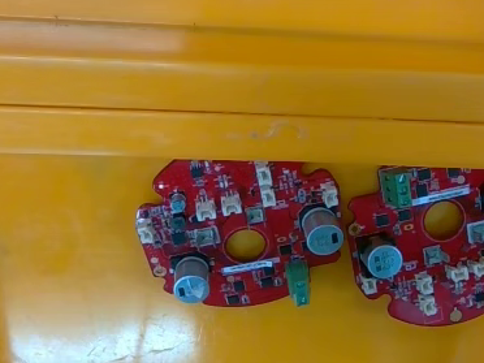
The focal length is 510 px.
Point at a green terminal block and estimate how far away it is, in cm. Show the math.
Location: (297, 275)
Edge pixels: (295, 260), (303, 305)
Span in pixels = sqrt((303 - 295)^2 + (305 - 260)^2) = 46 px
Actual span ≈ 2.2 cm
Distance from the camera = focal length * actual span / span in pixels = 510 * 2.2 / 46 = 24.4 cm
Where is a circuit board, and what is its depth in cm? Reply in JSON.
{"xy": [476, 266], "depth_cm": 24.3}
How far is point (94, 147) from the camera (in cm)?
15.7
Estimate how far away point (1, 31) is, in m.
0.19
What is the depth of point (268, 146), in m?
0.16
